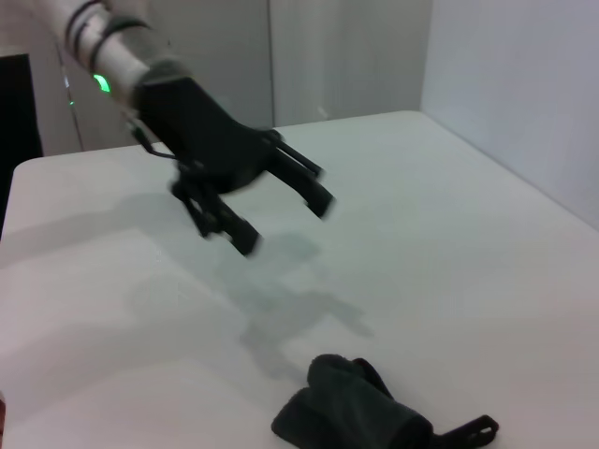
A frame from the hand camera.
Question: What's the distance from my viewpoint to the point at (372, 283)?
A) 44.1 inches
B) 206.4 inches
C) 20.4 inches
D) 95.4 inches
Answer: C)

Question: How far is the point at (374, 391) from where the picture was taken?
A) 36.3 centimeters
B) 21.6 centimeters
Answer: A)

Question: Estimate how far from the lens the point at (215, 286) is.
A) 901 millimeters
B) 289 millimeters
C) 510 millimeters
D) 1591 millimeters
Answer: C)

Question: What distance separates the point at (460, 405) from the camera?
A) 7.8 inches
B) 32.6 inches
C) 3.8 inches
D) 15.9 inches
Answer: D)

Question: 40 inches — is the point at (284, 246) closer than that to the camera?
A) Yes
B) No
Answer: A)

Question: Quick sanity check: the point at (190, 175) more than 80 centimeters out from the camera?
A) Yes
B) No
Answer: B)

